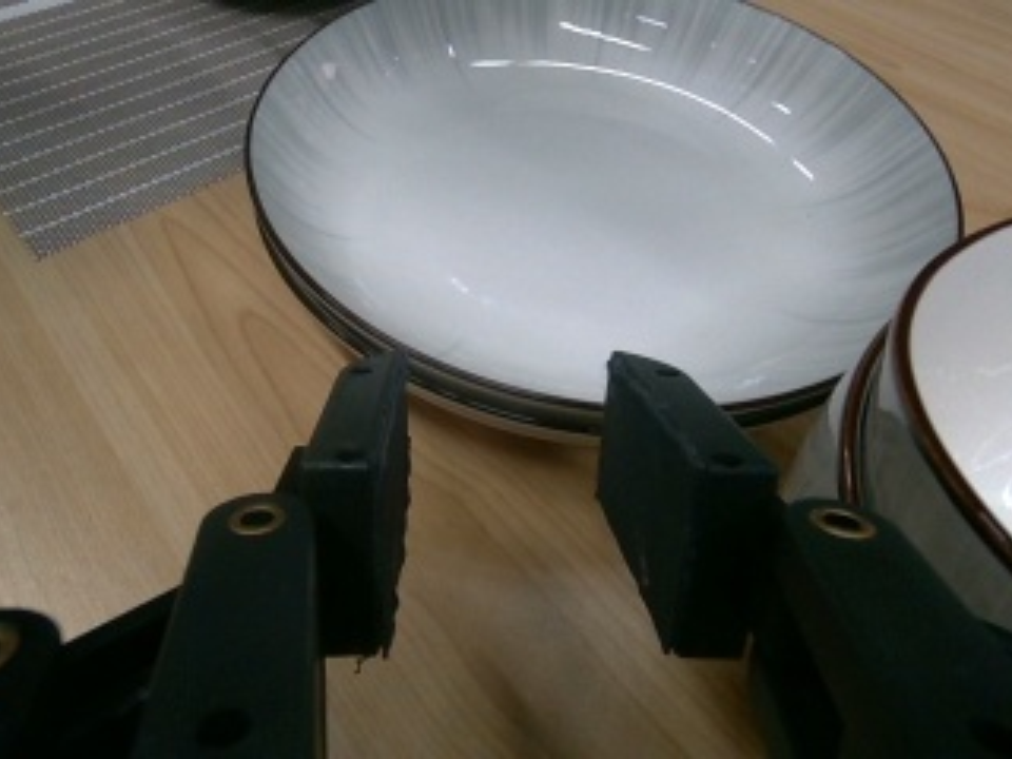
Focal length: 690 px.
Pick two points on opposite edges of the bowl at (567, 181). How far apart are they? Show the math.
Actual size ≈ 16.4 cm
Edge pixels: (257, 218), (959, 218)
Size in the image = 959 - 257 = 702 px
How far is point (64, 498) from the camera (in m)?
0.156
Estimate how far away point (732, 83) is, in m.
0.223
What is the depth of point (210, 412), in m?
0.171
